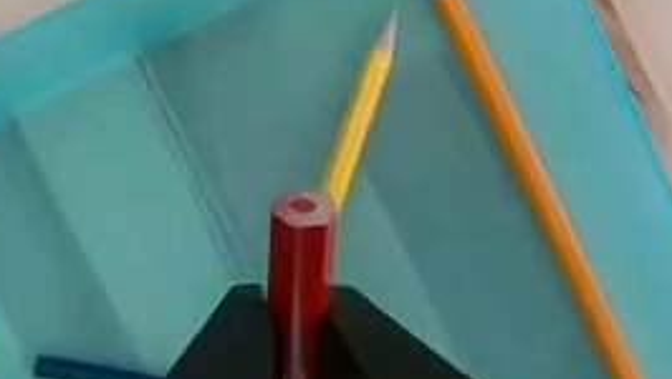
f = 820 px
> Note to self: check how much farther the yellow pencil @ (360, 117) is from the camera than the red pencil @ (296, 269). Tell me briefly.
My estimate is 15.9 cm.
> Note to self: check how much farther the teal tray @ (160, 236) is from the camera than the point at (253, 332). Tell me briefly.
My estimate is 16.3 cm.
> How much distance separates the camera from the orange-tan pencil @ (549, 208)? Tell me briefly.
It's 26.1 cm away.
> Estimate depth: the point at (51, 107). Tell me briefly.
The camera is 24.7 cm from the point at (51, 107).
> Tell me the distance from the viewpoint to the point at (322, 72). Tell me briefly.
It's 25.4 cm away.
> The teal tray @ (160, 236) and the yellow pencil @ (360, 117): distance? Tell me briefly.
Approximately 7.2 cm.
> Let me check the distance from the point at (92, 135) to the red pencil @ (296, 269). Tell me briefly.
About 17.1 cm.
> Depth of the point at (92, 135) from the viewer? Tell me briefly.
24.9 cm.
